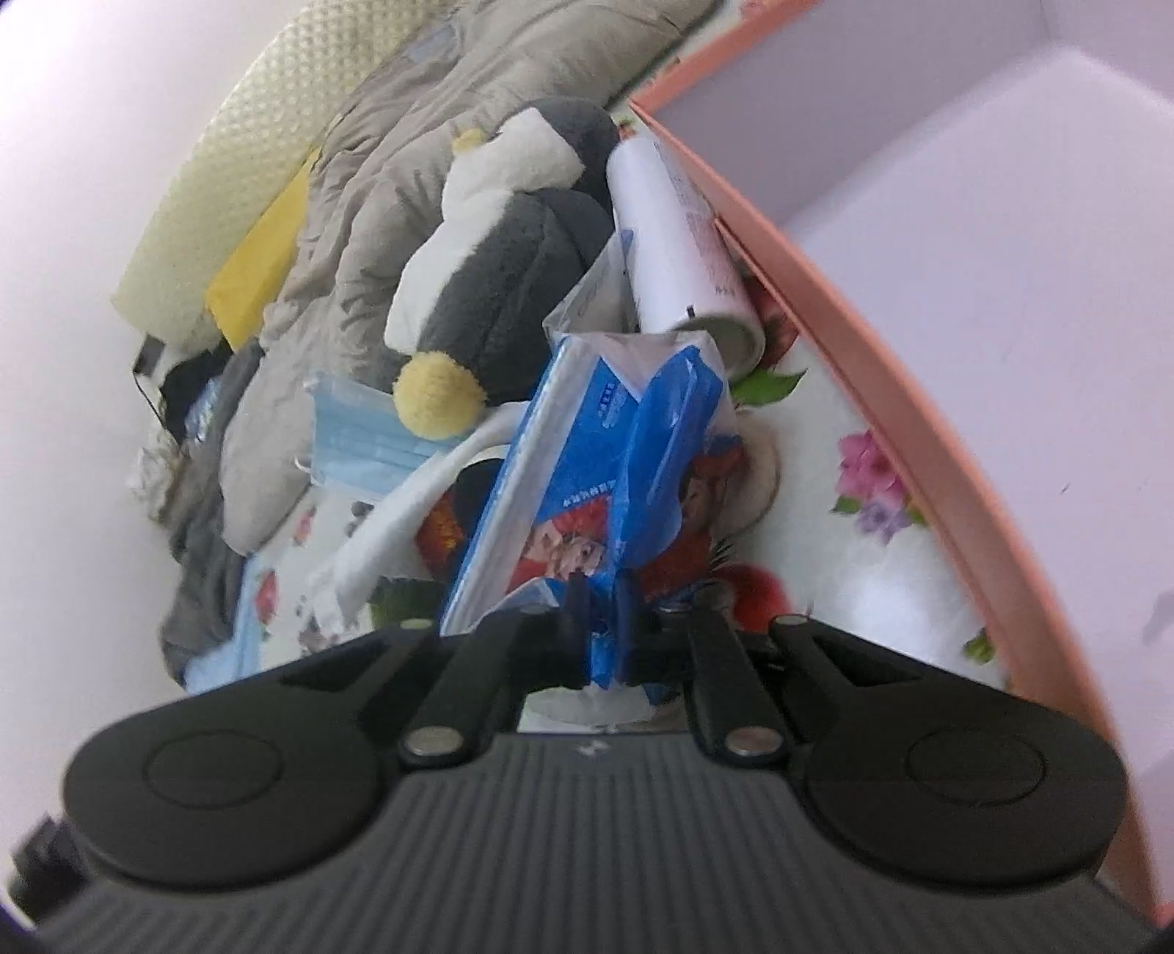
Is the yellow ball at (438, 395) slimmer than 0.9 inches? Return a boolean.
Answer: false
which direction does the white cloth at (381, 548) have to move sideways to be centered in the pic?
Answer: right
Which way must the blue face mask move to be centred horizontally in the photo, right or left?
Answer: right
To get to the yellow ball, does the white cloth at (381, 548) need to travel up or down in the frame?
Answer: up
